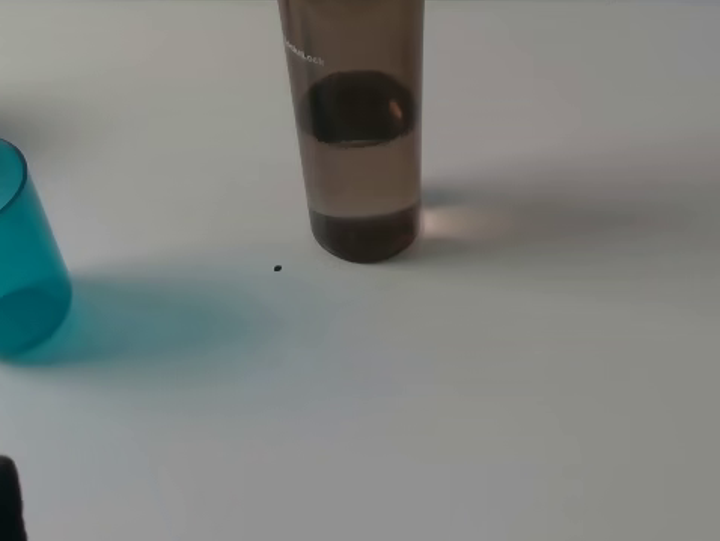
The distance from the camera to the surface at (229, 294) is 41.8 cm.
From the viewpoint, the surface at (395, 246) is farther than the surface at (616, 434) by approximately 6.3 cm.
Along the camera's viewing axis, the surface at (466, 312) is 40.6 cm out.
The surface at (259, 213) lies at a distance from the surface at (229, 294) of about 5.4 cm.
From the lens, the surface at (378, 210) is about 40.7 cm away.
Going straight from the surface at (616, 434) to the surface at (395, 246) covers 12.9 cm.
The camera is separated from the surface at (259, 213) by 45.2 cm.
